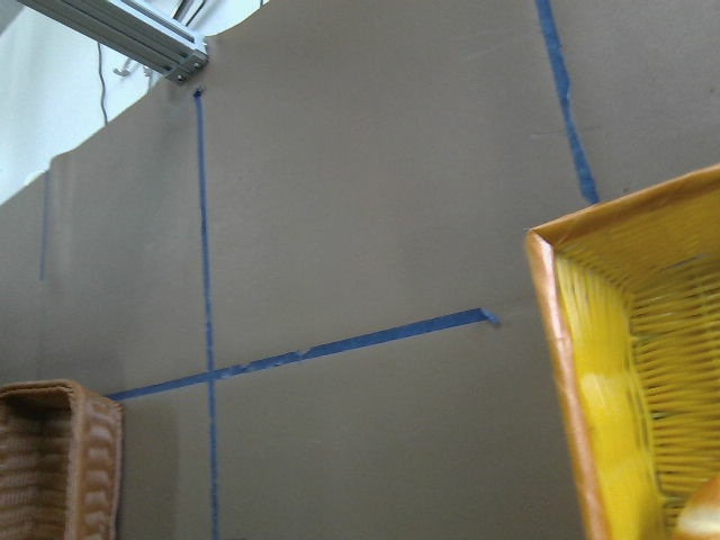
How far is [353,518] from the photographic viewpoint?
419 mm

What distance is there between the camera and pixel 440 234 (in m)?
0.414

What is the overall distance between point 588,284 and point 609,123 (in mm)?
124

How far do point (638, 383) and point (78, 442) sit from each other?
0.548 m

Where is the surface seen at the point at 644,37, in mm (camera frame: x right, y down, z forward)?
(188, -154, 346)

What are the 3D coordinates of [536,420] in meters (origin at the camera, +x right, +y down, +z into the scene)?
(0.117, 0.102, 0.348)

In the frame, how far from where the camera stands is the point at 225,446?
520mm

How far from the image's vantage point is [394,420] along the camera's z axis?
1.351ft

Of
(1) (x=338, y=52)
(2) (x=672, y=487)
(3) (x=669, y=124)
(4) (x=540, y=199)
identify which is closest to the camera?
(2) (x=672, y=487)

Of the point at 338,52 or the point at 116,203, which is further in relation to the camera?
the point at 116,203

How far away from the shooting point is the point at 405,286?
0.425 meters

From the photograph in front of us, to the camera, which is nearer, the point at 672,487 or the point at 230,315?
the point at 672,487

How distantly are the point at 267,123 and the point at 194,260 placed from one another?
0.582 feet

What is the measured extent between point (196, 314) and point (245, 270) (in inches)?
3.47

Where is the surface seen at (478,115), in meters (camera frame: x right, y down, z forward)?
(0.092, -0.121, 0.410)

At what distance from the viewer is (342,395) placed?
44.5cm

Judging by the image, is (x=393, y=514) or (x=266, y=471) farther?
(x=266, y=471)

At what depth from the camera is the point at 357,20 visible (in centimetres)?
50.5

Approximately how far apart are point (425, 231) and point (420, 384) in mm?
122

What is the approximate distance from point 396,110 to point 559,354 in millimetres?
271

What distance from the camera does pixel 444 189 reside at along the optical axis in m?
0.418

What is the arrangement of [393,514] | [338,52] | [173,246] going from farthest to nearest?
[173,246], [338,52], [393,514]

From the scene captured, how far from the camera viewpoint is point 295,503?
1.499ft
